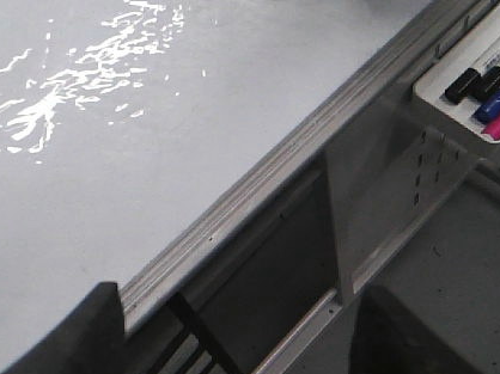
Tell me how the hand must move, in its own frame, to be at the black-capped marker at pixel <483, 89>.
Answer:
right by 8.3 inches, then down by 1.9 inches, then forward by 15.2 inches
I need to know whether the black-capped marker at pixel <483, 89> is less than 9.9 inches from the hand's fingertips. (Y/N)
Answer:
N
